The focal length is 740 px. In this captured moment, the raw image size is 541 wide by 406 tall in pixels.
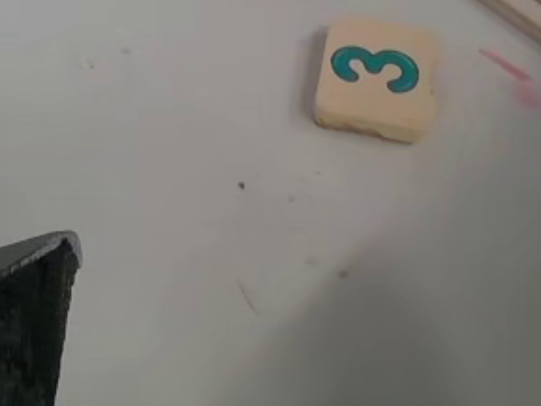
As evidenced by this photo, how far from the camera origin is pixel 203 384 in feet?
0.416

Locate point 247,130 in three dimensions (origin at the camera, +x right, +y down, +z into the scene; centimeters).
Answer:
(-0.5, -1.6, 16.4)

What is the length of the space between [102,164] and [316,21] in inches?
2.82

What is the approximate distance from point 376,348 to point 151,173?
0.189 ft

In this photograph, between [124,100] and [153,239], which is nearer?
[153,239]

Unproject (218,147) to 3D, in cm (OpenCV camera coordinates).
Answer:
(-1.1, -1.2, 16.0)

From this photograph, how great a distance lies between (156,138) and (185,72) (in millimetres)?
22

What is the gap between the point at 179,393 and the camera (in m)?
0.125

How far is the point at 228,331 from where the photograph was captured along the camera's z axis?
0.133m

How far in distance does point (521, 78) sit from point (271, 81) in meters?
0.064

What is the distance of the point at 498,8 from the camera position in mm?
201

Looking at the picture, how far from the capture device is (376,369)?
0.433ft

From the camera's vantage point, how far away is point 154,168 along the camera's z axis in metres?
0.154

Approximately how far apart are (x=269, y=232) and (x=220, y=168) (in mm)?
19

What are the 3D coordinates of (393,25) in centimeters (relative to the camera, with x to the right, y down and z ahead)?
(3.1, -4.5, 18.7)

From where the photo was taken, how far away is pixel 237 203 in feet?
0.496

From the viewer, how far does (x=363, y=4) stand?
0.197 metres

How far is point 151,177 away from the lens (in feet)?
0.500

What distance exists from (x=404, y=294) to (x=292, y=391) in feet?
0.099
